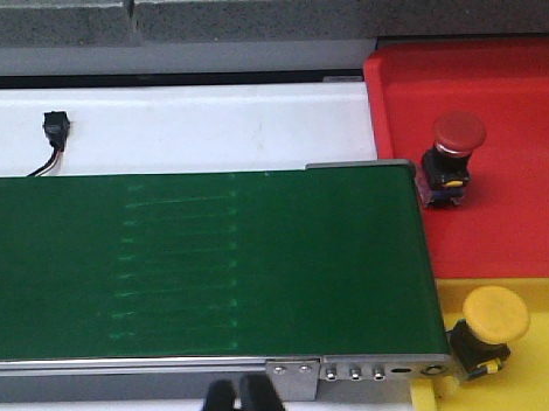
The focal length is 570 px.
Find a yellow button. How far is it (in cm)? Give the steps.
Pixel: (497, 314)
Edge pixels: (485, 286), (507, 341)
Apparent size = √((507 - 485)² + (341 - 286)²) = 59 px
Actual size ≈ 3.6 cm
Distance from the camera = focal length × actual size / apparent size = 570 × 3.6 / 59 = 34.8 cm
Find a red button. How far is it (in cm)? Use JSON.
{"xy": [457, 129], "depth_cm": 42.3}
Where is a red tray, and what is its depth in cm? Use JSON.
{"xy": [533, 216], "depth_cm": 47.2}
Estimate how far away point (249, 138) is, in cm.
53.8
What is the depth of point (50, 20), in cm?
50.8
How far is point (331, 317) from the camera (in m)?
0.358
